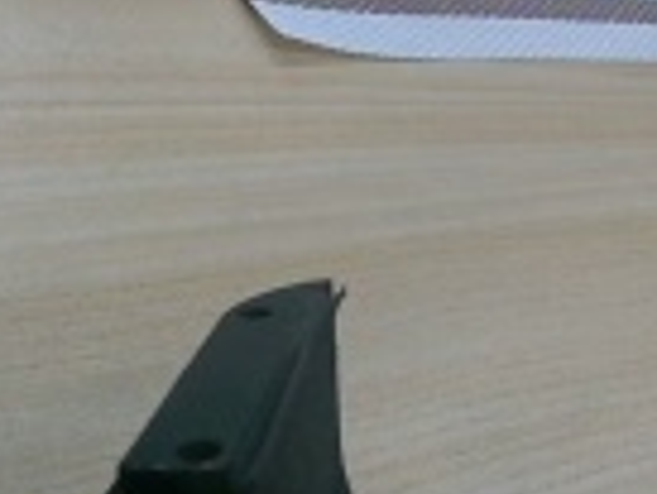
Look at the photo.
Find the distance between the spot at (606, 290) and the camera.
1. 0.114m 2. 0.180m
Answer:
2.
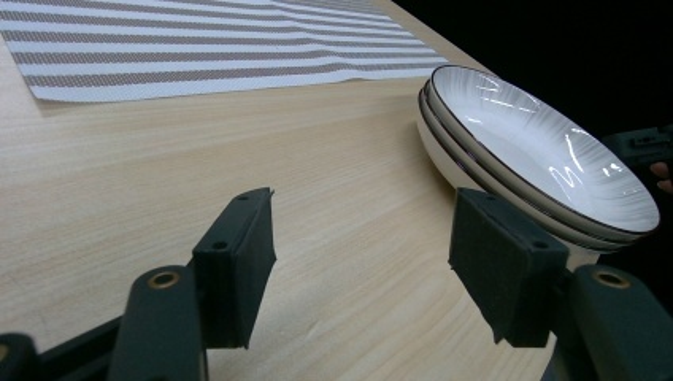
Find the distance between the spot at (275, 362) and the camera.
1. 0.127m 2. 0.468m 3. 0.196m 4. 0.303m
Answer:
1.
